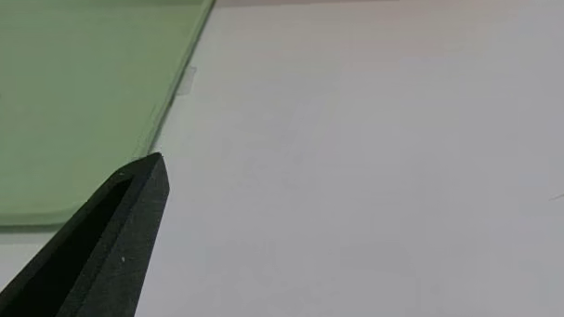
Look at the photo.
Query: Work out how far the point at column 308, row 251 is from the camera's viewpoint. No need to be exact.
Result: 249 millimetres
Query: Say the depth of the point at column 226, row 106. No need to be exact.
Result: 341 millimetres
Query: which one is more distant the point at column 115, row 118 or the point at column 179, row 251
Result: The point at column 115, row 118
Query: If you measured straight from the point at column 265, row 126 to the point at column 115, row 118 with a ruler, what would you get? No need to be exact.
Result: 84 millimetres
